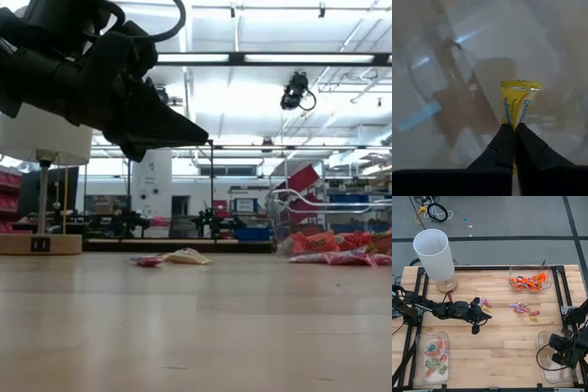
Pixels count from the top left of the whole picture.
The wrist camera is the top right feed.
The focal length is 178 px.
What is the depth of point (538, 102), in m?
0.137
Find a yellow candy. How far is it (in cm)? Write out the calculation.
Position in the image: (519, 103)
Edge pixels: (521, 80), (521, 120)
Size in pixels = 120 − 80 = 40 px
Real size ≈ 2.3 cm
Distance = focal length × real size / size in pixels = 178 × 2.3 / 40 = 10.2 cm
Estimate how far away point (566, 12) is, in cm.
12.8
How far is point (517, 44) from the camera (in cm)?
13.2
